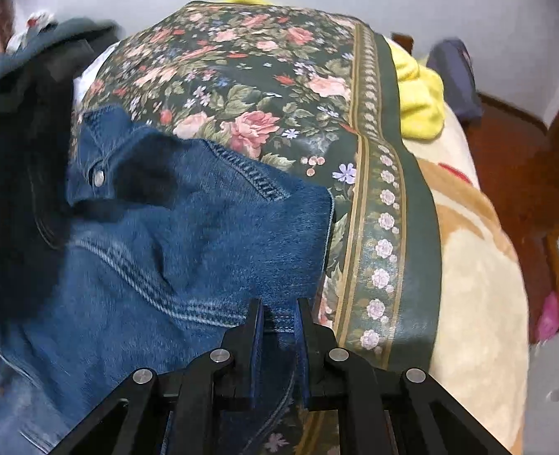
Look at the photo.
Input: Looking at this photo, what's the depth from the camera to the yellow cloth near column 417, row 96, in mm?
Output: Approximately 267mm.
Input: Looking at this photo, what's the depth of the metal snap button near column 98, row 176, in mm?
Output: Approximately 248mm.
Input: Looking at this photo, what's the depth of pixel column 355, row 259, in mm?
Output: Approximately 152mm.
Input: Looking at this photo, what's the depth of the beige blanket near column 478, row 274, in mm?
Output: Approximately 133mm.
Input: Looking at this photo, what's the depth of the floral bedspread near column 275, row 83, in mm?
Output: Approximately 263mm.
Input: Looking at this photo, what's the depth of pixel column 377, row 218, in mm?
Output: Approximately 158mm.
